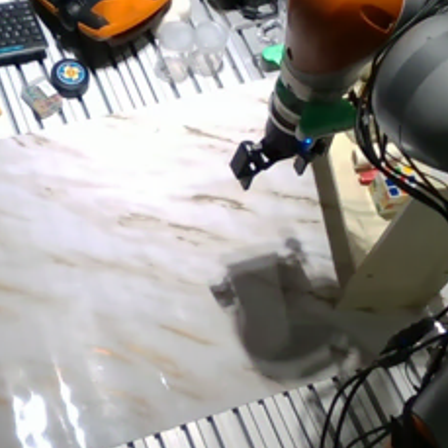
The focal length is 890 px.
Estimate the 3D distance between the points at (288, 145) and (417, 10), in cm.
26.2
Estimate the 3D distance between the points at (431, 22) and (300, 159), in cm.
46.4
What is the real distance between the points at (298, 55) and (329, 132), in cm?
23.1
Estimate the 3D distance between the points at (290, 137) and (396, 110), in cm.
32.6
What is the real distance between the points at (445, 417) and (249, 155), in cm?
47.9
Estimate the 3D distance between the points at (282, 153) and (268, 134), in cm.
4.0
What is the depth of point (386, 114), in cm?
89.7
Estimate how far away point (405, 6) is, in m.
0.993
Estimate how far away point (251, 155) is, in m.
1.238
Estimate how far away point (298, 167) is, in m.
1.347
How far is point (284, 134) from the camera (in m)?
1.199
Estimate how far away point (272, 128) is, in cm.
121.3
